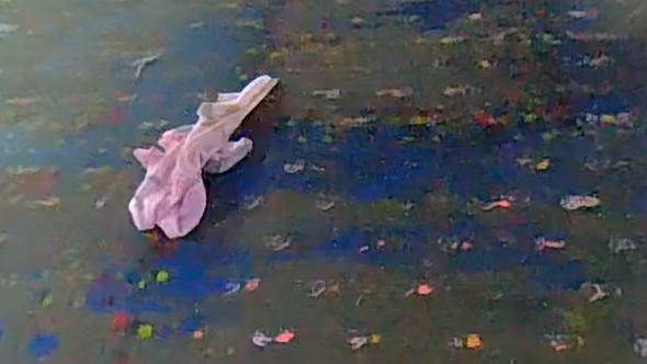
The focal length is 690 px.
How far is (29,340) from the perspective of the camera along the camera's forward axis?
58.9cm

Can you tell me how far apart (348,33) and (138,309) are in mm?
441

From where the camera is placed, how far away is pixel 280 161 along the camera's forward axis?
0.709m

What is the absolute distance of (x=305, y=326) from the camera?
57.3 cm

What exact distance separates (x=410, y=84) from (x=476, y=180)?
0.164m

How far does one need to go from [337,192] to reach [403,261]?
0.345 ft

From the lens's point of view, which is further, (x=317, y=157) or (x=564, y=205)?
(x=317, y=157)

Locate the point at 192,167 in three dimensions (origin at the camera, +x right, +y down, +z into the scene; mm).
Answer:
(-131, -15, 687)

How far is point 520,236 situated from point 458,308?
0.097m

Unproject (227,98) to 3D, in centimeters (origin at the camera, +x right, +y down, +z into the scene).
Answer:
(-10.9, -9.6, 78.2)

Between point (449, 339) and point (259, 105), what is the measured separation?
0.346 m

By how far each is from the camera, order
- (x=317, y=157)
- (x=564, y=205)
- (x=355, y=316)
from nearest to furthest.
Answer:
(x=355, y=316) → (x=564, y=205) → (x=317, y=157)

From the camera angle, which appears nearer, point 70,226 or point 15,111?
point 70,226

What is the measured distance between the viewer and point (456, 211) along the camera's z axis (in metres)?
0.645

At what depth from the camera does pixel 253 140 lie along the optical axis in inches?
28.77

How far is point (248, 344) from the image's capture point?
56.4cm

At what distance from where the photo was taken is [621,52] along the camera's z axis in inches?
31.03

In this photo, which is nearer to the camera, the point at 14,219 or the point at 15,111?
the point at 14,219

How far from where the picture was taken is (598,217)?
630mm

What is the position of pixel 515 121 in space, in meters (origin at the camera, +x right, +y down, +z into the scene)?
(0.201, -0.064, 0.717)

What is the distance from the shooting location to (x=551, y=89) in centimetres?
75.0

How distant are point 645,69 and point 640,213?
0.693 ft

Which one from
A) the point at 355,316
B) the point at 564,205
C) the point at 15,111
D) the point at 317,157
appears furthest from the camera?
the point at 15,111
